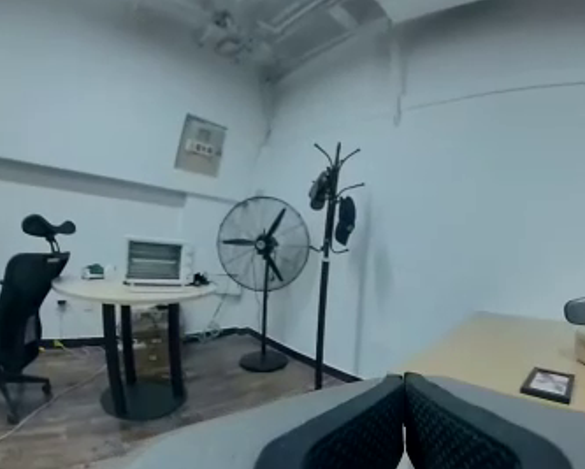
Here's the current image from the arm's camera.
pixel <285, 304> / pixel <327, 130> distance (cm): 167
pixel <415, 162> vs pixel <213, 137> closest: pixel <415, 162>
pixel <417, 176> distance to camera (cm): 160
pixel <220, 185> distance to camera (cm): 299
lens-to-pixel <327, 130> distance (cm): 237
